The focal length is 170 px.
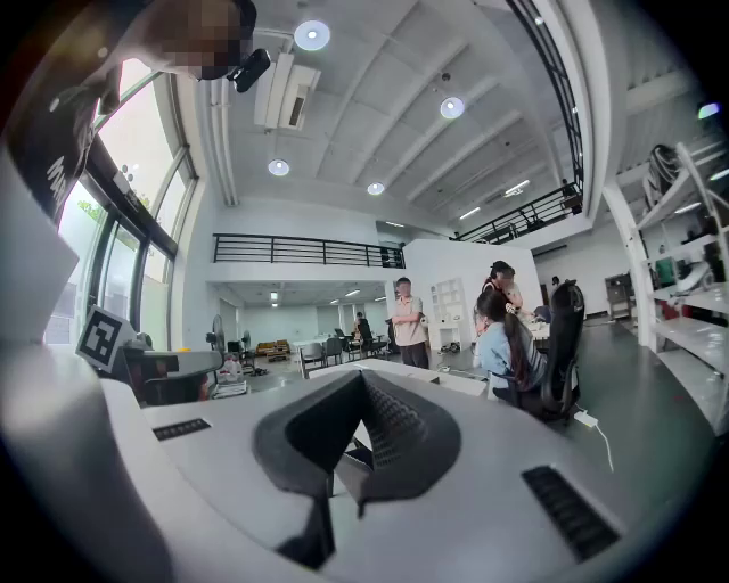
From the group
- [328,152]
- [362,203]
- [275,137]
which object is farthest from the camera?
[362,203]

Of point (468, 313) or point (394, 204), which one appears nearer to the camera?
point (468, 313)

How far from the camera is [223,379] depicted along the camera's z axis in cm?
267.6

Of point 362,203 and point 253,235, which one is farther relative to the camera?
point 362,203

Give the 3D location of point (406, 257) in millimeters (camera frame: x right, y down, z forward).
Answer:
(1408, -985, 5749)

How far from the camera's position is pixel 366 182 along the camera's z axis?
219.11 inches

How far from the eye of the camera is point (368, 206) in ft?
18.786

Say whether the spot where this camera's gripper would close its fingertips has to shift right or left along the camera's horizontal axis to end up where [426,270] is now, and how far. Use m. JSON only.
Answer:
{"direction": "right", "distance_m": 1.842}

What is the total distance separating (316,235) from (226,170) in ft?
9.799

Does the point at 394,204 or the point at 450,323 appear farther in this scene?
the point at 394,204

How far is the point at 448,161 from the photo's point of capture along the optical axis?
177.54 inches

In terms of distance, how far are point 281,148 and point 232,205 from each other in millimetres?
2086

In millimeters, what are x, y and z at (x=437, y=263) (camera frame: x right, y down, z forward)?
(2044, -644, 4569)

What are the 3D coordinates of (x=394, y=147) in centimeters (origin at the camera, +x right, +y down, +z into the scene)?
(87.6, -412.4, 421.7)

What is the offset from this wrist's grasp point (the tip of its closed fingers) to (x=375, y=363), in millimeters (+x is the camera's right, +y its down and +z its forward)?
(90, 573, 1207)

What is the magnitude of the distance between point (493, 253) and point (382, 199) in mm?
4380

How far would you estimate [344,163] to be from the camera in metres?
4.615

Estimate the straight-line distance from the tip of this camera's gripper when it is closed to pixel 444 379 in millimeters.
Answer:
908

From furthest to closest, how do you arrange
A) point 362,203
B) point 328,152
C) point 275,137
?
1. point 362,203
2. point 328,152
3. point 275,137

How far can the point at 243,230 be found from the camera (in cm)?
391.2

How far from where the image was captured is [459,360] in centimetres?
299.7

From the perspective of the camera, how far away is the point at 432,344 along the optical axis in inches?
168.65

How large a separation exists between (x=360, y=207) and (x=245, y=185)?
374.0 centimetres

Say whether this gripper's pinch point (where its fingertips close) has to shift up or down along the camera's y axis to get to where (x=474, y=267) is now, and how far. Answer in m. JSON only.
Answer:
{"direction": "up", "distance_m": 0.521}

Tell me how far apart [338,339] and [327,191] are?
15.113ft

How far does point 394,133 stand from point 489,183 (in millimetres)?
4076

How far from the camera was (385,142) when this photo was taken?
4.042 meters
